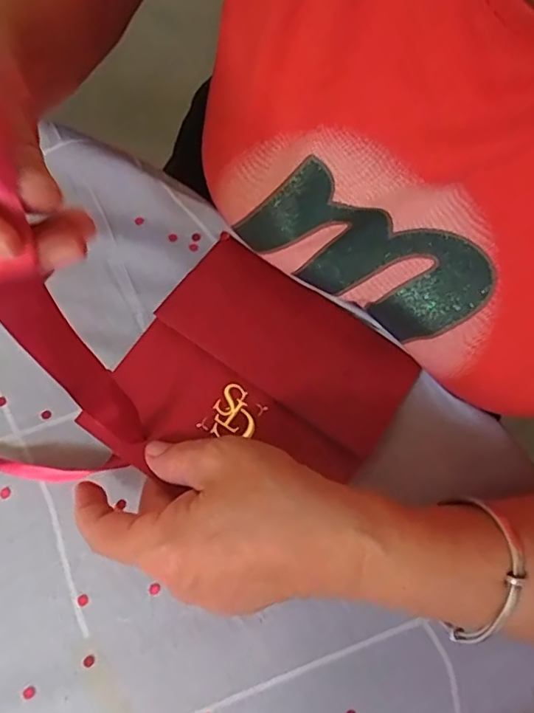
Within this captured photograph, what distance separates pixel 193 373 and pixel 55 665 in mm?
162

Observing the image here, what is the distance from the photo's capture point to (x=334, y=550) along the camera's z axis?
21.9cm

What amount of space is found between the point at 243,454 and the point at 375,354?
10.6 cm

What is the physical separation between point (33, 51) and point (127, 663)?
11.37 inches

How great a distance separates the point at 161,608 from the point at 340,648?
0.09 meters

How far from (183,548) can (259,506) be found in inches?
1.38

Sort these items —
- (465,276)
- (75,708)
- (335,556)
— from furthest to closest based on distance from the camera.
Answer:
(75,708) → (465,276) → (335,556)

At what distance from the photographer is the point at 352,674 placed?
0.922ft

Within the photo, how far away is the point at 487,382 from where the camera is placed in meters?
0.27

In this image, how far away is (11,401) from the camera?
312 millimetres

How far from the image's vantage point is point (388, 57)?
209 millimetres

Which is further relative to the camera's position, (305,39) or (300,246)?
(300,246)

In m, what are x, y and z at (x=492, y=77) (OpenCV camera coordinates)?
(0.079, -0.098, 0.195)

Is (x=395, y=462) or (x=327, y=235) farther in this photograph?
(x=395, y=462)

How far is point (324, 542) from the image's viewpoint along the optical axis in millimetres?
218

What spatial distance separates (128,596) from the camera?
0.947ft

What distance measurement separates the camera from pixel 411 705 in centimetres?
27.7

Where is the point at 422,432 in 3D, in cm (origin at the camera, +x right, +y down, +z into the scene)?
(8.9, 4.4, 31.9)

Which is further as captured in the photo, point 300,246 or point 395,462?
point 395,462

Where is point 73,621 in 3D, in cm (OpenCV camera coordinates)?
(-9.9, 13.6, 28.6)

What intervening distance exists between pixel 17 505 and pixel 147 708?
12.3cm

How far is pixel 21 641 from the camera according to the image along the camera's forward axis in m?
0.28

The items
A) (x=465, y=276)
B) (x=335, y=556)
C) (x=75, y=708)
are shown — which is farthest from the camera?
(x=75, y=708)
